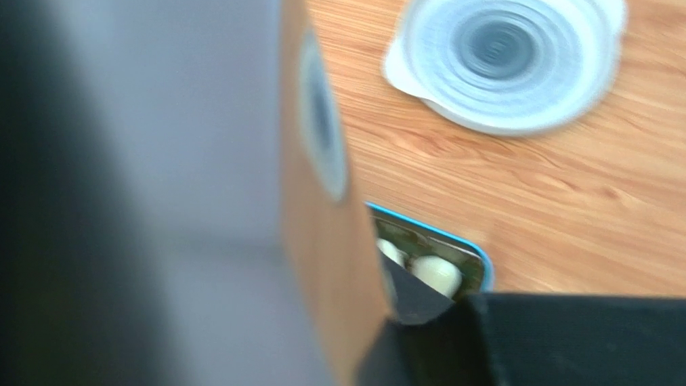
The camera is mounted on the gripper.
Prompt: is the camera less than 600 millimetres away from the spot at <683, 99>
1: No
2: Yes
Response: 2

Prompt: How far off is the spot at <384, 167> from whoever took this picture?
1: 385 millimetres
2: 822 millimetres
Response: 1

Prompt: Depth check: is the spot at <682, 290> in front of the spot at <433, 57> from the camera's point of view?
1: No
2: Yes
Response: 2

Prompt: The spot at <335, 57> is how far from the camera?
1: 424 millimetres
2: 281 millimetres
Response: 1

